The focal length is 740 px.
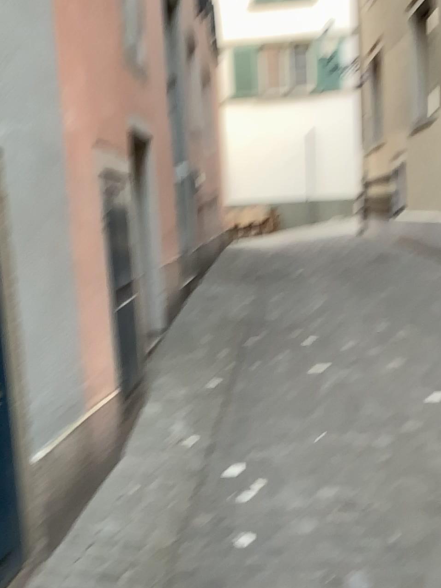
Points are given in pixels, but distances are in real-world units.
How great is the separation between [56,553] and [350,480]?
132 cm

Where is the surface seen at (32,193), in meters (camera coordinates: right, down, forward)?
(-0.67, -0.36, 2.71)

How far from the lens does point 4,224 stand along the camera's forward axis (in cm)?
245

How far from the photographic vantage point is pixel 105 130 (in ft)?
12.4

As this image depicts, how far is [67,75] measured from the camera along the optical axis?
9.99 feet

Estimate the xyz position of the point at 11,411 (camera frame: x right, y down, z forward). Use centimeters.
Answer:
(-68, 38, 243)

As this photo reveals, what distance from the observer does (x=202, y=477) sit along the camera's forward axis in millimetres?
3396

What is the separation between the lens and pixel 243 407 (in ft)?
14.3

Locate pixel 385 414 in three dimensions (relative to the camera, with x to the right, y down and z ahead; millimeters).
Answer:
(909, 665, 4031)

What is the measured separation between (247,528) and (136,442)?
105cm

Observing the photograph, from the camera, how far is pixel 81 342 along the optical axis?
3.12 metres

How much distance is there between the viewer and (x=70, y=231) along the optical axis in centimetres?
306

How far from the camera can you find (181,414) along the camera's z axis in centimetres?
423

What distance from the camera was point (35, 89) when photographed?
278 cm
